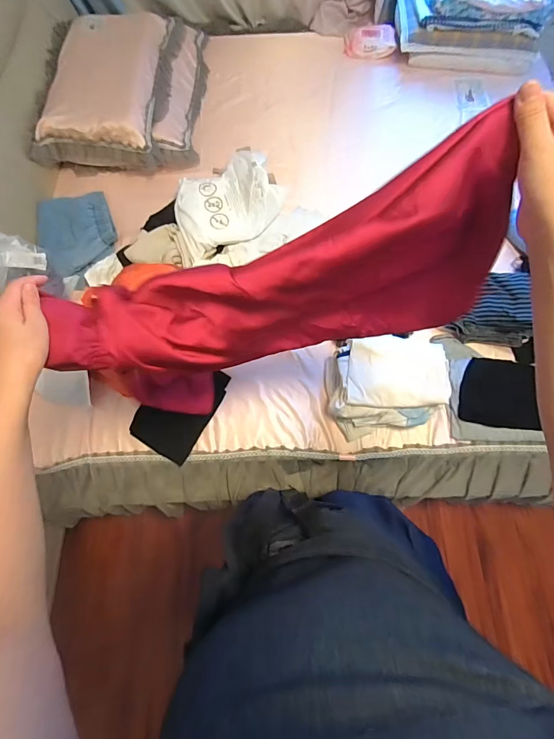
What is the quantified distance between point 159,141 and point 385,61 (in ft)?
3.26

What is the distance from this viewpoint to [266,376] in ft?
3.58

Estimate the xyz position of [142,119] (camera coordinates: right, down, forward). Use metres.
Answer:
(-0.443, -0.821, 1.135)

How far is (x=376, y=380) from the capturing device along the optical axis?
0.96m

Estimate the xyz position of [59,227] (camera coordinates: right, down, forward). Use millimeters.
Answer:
(-689, -454, 1129)

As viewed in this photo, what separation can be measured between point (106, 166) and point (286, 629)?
1419 millimetres

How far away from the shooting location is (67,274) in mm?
1124

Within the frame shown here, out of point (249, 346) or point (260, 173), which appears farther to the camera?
point (260, 173)

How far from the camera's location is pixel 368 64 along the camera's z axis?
1.41 meters

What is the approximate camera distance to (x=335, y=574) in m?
0.32

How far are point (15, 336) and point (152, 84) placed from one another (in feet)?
4.17

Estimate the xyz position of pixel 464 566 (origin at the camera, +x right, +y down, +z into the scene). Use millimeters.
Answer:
(644, 664, 1426)

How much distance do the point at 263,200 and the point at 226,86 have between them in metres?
0.70

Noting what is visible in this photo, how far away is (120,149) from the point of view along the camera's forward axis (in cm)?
116.2

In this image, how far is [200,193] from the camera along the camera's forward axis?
43.19 inches

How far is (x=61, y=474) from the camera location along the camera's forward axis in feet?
3.55

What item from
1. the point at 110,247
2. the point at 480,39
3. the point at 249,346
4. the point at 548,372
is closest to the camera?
the point at 548,372

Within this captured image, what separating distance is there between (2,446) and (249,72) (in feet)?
5.68

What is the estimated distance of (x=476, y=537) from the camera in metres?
1.43

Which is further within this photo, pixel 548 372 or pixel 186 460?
pixel 186 460

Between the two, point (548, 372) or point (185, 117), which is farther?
point (185, 117)

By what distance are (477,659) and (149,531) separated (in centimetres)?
140.8

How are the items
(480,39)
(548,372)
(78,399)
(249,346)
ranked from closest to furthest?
(548,372)
(249,346)
(78,399)
(480,39)
